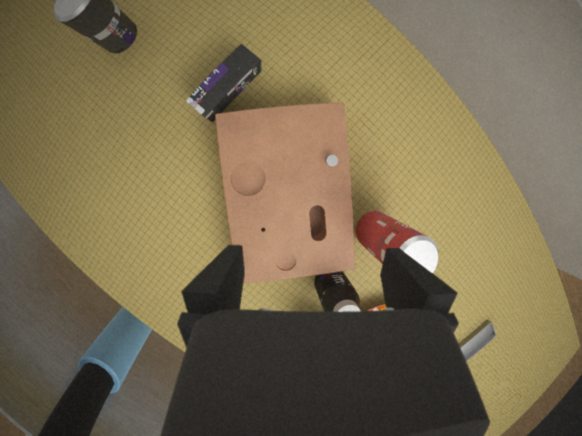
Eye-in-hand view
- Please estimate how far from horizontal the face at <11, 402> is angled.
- about 90°
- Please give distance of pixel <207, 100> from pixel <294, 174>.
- about 129 mm
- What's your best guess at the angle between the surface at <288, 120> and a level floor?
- about 0°
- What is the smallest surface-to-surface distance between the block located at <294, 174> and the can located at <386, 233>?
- about 15 mm
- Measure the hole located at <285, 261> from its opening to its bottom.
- about 4 mm
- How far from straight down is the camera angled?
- about 13°
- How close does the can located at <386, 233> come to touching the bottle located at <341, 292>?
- about 46 mm
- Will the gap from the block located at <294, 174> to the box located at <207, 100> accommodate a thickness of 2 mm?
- yes
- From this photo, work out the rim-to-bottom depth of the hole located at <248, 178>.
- about 4 mm
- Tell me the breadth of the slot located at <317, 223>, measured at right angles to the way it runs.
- about 19 mm
